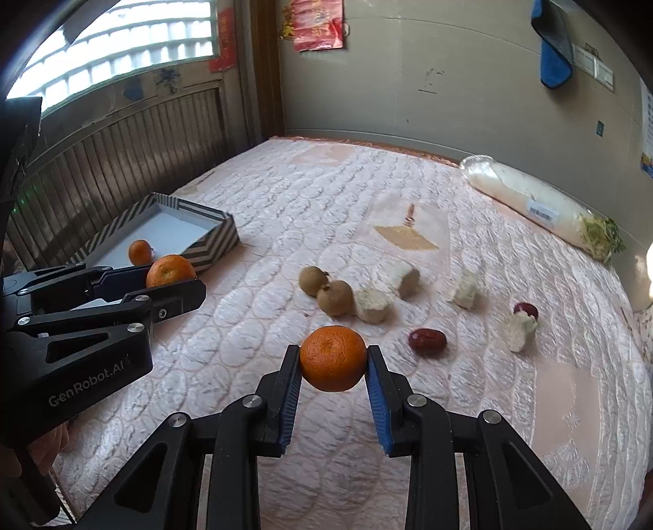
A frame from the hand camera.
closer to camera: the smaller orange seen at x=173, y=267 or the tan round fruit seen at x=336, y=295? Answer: The smaller orange.
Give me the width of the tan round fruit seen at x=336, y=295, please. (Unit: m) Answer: Approx. 0.028 m.
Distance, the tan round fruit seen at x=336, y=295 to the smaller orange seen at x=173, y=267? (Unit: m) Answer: Approx. 0.115 m.
